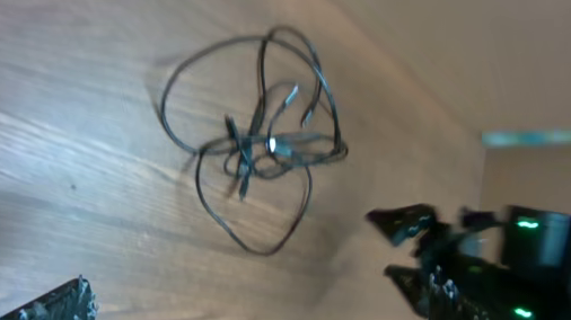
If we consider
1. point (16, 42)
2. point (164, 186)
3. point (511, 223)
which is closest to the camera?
point (16, 42)

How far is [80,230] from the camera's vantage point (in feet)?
1.207

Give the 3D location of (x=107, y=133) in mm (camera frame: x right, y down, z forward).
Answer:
(-194, -29, 390)

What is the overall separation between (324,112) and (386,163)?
20.0 cm

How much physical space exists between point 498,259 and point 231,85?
37.7 cm

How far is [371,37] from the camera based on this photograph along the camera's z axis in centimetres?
71.9

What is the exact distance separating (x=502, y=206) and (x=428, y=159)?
322 millimetres

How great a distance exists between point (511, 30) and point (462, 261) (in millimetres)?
442

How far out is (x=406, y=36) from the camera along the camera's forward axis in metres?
0.704

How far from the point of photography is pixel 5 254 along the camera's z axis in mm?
324

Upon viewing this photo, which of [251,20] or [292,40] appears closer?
[251,20]

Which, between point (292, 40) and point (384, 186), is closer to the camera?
point (292, 40)

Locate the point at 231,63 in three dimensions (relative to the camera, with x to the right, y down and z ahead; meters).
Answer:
(-0.074, -0.131, 0.502)

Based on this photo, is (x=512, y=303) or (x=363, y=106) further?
(x=363, y=106)

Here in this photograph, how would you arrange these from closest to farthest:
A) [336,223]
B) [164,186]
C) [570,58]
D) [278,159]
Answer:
1. [164,186]
2. [278,159]
3. [336,223]
4. [570,58]

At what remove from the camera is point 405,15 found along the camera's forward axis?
0.654m

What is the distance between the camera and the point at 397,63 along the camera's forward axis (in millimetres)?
780

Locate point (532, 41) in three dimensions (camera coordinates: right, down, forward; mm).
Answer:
(423, -204, 655)

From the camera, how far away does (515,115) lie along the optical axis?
907 mm

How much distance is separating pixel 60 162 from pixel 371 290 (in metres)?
0.575

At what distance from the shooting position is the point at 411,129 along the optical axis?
0.808m

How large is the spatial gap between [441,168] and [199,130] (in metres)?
0.654

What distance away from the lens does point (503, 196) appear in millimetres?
1010
